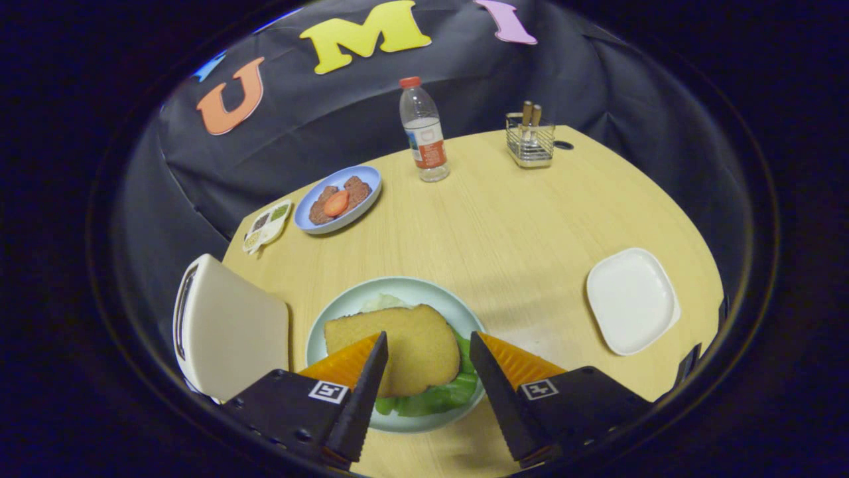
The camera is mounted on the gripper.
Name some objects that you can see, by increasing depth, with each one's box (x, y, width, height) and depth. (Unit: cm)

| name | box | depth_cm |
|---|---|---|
| bread slice | [324, 305, 136, 93] | 15.2 |
| light green plate | [306, 277, 180, 157] | 22.2 |
| clear plastic bottle | [399, 76, 51, 106] | 28.2 |
| metal wire basket | [505, 112, 50, 55] | 33.1 |
| orange tomato slice | [324, 189, 25, 28] | 38.1 |
| brown meat patty | [309, 186, 29, 39] | 38.6 |
| brown meat patty | [342, 176, 29, 39] | 40.6 |
| white divided sauce dish | [242, 199, 50, 55] | 42.2 |
| blue oval plate | [293, 165, 89, 69] | 44.0 |

